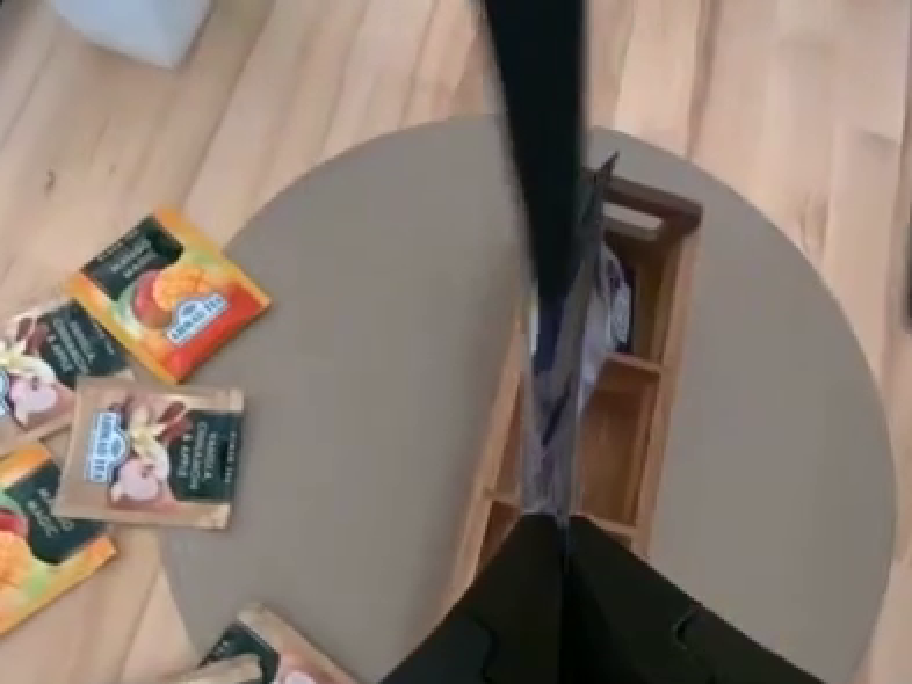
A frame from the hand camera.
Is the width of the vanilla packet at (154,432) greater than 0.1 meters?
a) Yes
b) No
b
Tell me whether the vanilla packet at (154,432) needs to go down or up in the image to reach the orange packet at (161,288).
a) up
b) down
a
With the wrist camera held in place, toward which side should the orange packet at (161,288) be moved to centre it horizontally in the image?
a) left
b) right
b
